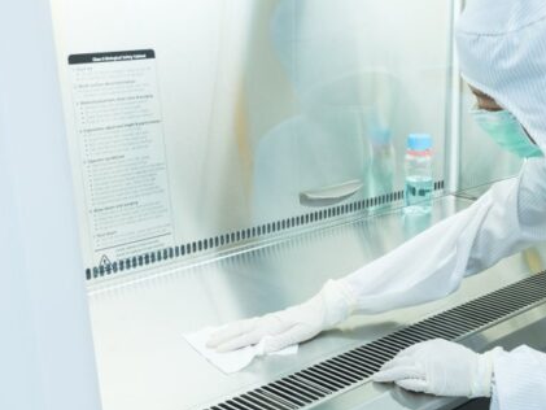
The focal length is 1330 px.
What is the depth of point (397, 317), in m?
2.11
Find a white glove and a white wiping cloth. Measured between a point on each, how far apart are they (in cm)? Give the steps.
White glove: at (288, 322), depth ~ 201.1 cm
White wiping cloth: at (230, 357), depth ~ 195.0 cm
Offset across the image ~ 9.2 cm
Depth offset = 201.1 - 195.0 = 6.1 cm
Straight-line distance = sqrt(offset across the image**2 + depth offset**2) = sqrt(9.2**2 + 6.1**2) = 11.0 cm
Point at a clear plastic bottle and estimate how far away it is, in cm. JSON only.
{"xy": [418, 174], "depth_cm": 264.9}
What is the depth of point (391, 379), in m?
1.85
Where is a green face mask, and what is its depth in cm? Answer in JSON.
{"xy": [506, 132], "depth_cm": 192.9}
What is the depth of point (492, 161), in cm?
280.7
